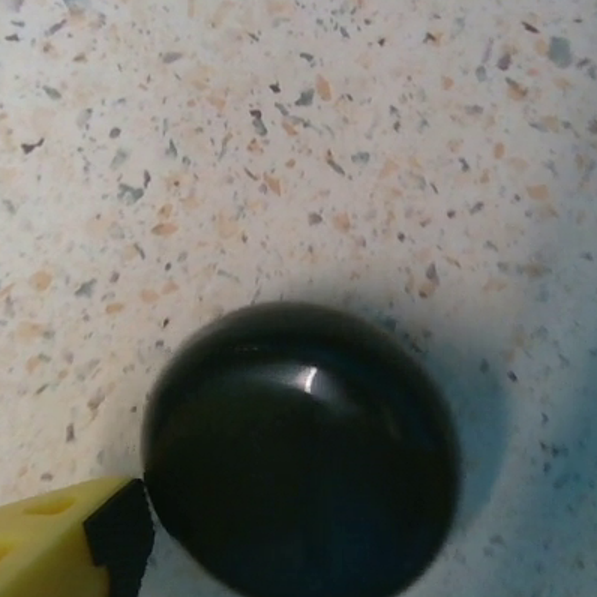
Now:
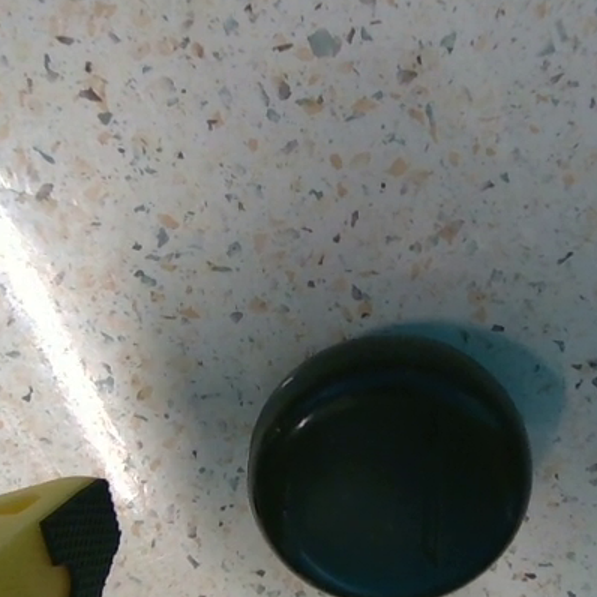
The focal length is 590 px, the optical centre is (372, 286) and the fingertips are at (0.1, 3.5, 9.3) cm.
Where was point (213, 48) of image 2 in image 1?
out of view
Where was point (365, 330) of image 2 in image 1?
[413, 309]
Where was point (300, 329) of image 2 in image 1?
[361, 269]
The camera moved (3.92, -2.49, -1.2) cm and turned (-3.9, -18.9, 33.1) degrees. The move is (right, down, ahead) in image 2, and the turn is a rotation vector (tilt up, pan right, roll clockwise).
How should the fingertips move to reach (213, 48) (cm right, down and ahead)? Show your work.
In image 1: out of view, so can't triangulate
Estimated depth ≈ 9.5 cm
Right of the camera = (x - centre x) · depth / focal length = (213 - 372) · 9.5 / 590 = -2.6 cm
Down from the camera = (y - centre y) · depth / focal length = (48 - 286) · 9.5 / 590 = -3.8 cm
Offset = (right, down, depth) - fingertips = (-2.6, -3.8, 9.5) - (0.1, 3.5, 9.3) = (-2.7, -7.3, 0.2) cm
Would closing now pinch that exact spot? no
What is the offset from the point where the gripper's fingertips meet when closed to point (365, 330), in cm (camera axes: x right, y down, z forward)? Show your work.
In image 1: (413, 309)
Lens distortion: small
Without the rotation = (413, 309) rotated by (3.9, 18.9, -33.1) degrees = (604, 184)
Shift in x = 604 - 365 = 239 px
Pixels from centre = 604 - 372 = 232 px
Depth = (focal length · move right - pixels from centre · move ahead) / shift = (590 · 3.92 - 232 · (-1.2)) / 239 = (2312.8 - (-278.4)) / 239 = 2591.2 / 239 = 10.8 cm
Right of the camera = (x - centre x) · depth / focal length = (365 - 372) · 10.8 / 590 = -0.1 cm
Down from the camera = (y - centre y) · depth / focal length = (330 - 286) · 10.8 / 590 = 0.8 cm
Offset = (right, down, depth) - fingertips = (-0.1, 0.8, 10.8) - (0.1, 3.5, 9.3) = (-0.2, -2.7, 1.5) cm
Would closing now pinch that exact spot? no
